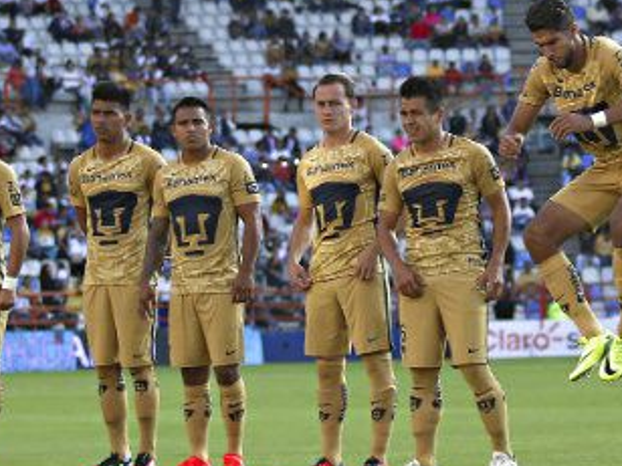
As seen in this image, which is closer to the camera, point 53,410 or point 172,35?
point 53,410

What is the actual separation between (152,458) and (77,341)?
26573 millimetres

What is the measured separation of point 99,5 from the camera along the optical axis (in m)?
60.1

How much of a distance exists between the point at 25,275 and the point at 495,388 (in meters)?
30.6

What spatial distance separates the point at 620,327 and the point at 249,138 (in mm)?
39252

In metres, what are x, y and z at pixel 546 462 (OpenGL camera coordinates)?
(1.81, -1.77, -18.59)

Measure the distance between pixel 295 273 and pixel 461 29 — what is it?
44251mm

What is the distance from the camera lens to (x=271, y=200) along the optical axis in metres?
50.7

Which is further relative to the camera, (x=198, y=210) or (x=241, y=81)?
(x=241, y=81)

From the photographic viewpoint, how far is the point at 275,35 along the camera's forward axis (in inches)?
2357

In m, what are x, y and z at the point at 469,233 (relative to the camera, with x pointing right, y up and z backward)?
(1.06, 0.00, -16.19)

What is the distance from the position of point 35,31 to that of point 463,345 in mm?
42814

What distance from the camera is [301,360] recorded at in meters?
46.4

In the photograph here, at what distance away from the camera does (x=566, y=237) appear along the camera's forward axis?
14969mm

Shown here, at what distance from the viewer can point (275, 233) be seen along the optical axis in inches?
1946

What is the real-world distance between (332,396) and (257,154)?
1412 inches

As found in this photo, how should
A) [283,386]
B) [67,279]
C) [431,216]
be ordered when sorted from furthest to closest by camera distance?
1. [67,279]
2. [283,386]
3. [431,216]

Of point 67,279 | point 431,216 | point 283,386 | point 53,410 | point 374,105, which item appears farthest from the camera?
point 374,105

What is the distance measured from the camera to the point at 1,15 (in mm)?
57854

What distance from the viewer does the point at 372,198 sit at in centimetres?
1679

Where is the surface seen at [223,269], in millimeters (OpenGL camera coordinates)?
(-625, -258, -17216)

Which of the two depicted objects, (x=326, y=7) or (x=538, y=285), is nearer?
(x=538, y=285)

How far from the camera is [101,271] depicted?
58.4ft
